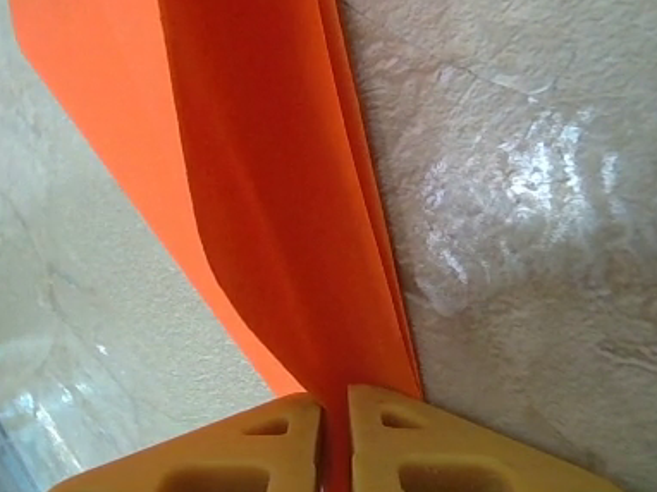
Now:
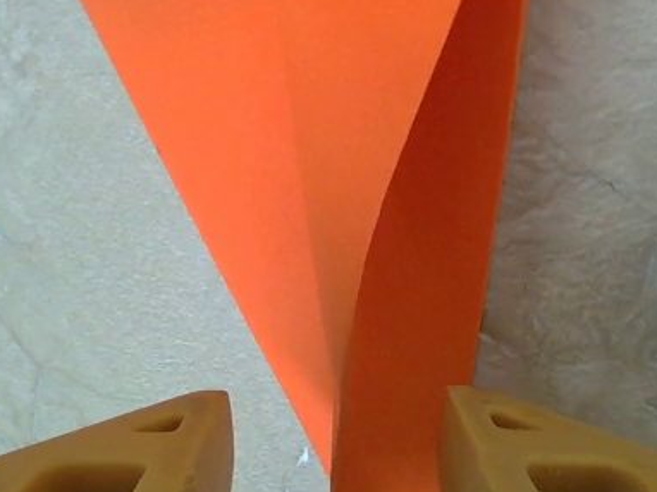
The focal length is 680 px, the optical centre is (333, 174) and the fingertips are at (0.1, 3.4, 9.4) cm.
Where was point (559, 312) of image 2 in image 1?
[473, 249]
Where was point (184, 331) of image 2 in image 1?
[200, 345]
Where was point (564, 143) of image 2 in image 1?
[408, 35]
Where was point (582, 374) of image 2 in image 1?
[520, 323]
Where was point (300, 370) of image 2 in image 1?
[271, 368]
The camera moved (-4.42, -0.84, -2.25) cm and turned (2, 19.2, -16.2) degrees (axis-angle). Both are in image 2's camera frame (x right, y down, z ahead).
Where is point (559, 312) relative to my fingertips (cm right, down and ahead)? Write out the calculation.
Match in image 1: (473, 249)
Lens distortion: small
With the camera's turn undone = (473, 249) rotated by (-2, -19.2, 16.2) degrees = (216, 276)
Shift in x = 216 - 559 = -343 px
Pixels from centre = 216 - 333 = -117 px
Depth = (focal length * move right - pixels from centre * move ahead) / shift = (680 * (-4.42) - (-117) * (-2.25)) / (-343) = (-3005.6 - 263.25) / (-343) = -3268.85 / (-343) = 9.5 cm
Right of the camera = (x - centre x) * depth / focal length = (559 - 333) * 9.5 / 680 = 3.2 cm
Down from the camera = (y - centre y) * depth / focal length = (312 - 174) * 9.5 / 680 = 1.9 cm
From the fingertips = (right, down, depth) - fingertips = (3.2, 1.9, 9.5) - (0.1, 3.4, 9.4) = (3.1, -1.5, 0.1) cm
Between the fingers? maybe
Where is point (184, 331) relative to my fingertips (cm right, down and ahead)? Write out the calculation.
Match in image 1: (200, 345)
Lens distortion: small
With the camera's turn undone = (200, 345) rotated by (-2, -19.2, 16.2) degrees = (-120, 311)
Shift in x = -120 - 184 = -304 px
Pixels from centre = -120 - 333 = -453 px
Depth = (focal length * move right - pixels from centre * move ahead) / shift = (680 * (-4.42) - (-453) * (-2.25)) / (-304) = (-3005.6 - 1019.25) / (-304) = -4024.85 / (-304) = 13.2 cm
Right of the camera = (x - centre x) * depth / focal length = (184 - 333) * 13.2 / 680 = -2.9 cm
Down from the camera = (y - centre y) * depth / focal length = (331 - 174) * 13.2 / 680 = 3.0 cm
From the fingertips = (right, down, depth) - fingertips = (-2.9, 3.0, 13.2) - (0.1, 3.4, 9.4) = (-3.0, -0.4, 3.8) cm
Between the fingers? no
